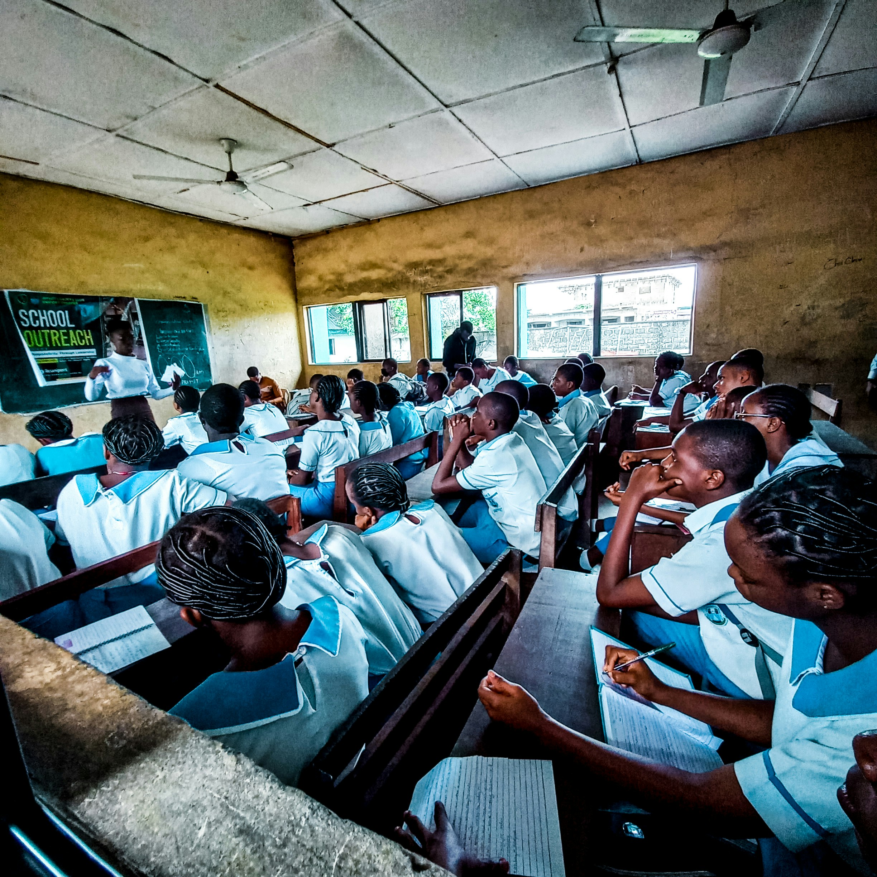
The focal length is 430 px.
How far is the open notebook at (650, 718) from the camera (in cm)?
92.0
